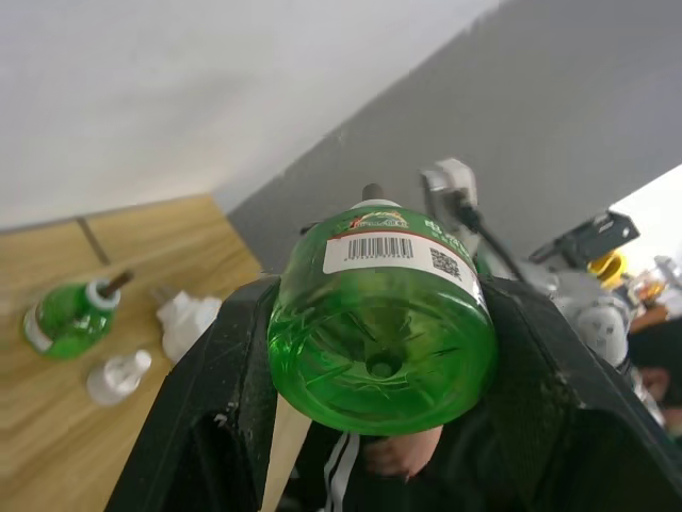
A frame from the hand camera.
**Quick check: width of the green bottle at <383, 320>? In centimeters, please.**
about 4.2cm

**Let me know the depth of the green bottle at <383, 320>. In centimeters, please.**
about 7.3cm

